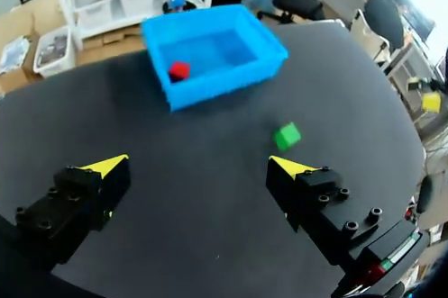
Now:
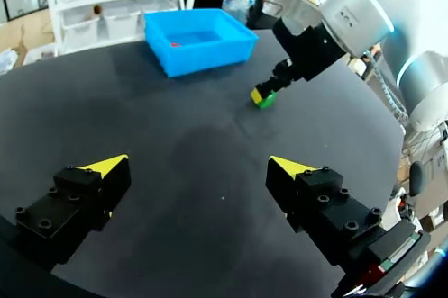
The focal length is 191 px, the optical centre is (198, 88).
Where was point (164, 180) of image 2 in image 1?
[163, 240]
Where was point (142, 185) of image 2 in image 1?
[142, 243]
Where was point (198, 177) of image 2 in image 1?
[197, 238]
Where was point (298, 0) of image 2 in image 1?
out of view
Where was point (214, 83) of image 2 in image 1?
[229, 117]
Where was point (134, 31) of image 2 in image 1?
[152, 7]
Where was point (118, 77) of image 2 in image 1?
[114, 111]
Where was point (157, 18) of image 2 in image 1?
[162, 23]
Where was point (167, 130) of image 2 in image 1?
[167, 186]
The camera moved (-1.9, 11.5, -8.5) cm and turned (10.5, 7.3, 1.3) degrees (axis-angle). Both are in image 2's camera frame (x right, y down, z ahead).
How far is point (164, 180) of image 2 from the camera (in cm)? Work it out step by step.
Same point in image 1: (163, 240)
Lens distortion: too large to triangulate
Depth by eye ≈ 23.1 cm
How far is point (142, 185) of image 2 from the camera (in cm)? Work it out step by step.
Same point in image 1: (142, 243)
Lens distortion: too large to triangulate
Depth by eye ≈ 21.9 cm
